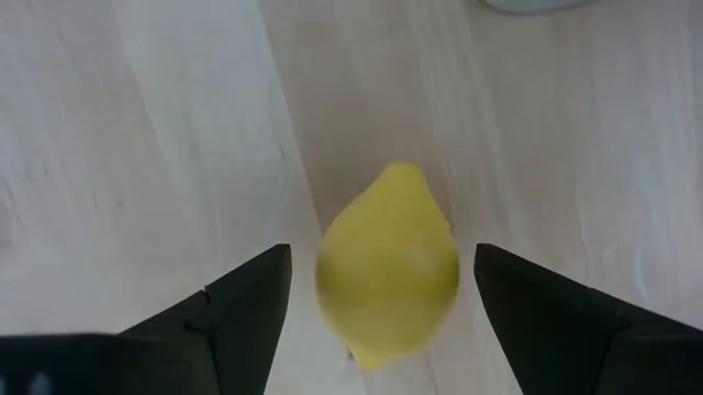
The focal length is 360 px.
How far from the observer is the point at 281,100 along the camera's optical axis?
0.121 m

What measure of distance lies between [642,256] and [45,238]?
221mm

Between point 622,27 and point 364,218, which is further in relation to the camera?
point 622,27

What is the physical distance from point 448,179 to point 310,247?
0.182 ft

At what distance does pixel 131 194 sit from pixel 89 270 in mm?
33

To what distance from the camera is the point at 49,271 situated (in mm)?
129

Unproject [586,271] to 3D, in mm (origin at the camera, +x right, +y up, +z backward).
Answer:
(88, -27, -134)

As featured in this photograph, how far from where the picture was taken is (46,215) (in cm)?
12.6

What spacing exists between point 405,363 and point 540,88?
0.371 ft

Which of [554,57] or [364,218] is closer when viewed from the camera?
[364,218]

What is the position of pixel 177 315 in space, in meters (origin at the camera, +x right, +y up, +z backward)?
(-0.032, -0.021, -0.064)

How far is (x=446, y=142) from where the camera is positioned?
0.125 m

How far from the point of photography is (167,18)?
0.381 ft

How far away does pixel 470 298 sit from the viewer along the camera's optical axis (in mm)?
135

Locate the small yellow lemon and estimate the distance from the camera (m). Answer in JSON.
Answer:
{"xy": [387, 263], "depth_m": 0.093}

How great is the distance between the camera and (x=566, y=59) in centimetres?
12.1

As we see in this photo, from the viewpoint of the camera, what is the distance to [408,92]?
12.2 cm
